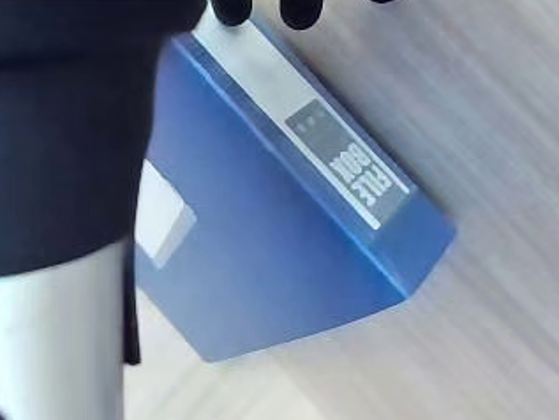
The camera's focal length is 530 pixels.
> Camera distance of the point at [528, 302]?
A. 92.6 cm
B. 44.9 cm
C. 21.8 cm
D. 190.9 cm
C. 21.8 cm
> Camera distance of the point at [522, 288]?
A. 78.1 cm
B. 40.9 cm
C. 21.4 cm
C. 21.4 cm
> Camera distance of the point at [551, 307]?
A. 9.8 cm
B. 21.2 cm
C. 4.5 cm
B. 21.2 cm
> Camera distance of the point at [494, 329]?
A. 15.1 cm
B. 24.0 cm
B. 24.0 cm
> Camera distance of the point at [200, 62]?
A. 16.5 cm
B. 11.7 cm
A. 16.5 cm
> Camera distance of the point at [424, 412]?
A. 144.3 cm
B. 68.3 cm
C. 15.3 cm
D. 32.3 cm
D. 32.3 cm
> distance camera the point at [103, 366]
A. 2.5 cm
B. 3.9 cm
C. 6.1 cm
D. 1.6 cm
C. 6.1 cm
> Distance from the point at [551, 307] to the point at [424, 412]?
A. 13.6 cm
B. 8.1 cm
A. 13.6 cm
